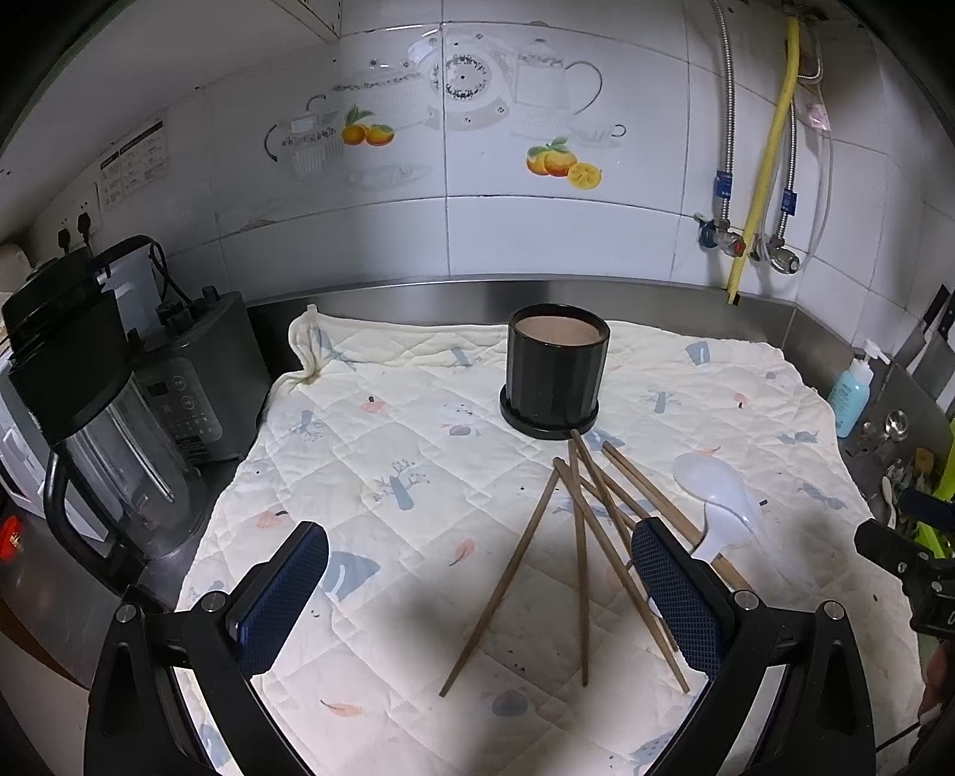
[request] Confirm or deny: the dark round utensil cup seen at (548,394) is wider than 0.19 metres. (Y/N)
[reply] N
[request] What's the distance from my viewpoint to the dark round utensil cup seen at (548,394) in meters?
[reply] approximately 0.353 metres
